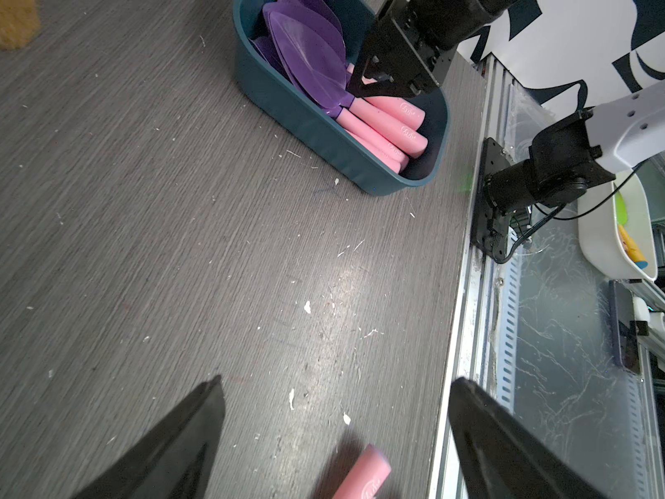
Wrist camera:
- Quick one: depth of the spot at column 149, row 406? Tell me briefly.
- 20.3 centimeters or so.
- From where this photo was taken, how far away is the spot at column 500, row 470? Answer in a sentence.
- Its depth is about 6.5 centimeters.
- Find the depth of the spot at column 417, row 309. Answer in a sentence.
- The camera is 33.8 centimeters from the spot at column 417, row 309.
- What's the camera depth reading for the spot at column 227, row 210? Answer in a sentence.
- The depth is 25.5 centimeters.
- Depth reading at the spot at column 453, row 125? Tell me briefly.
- 45.0 centimeters.
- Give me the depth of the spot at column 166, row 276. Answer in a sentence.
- I'd say 22.2 centimeters.
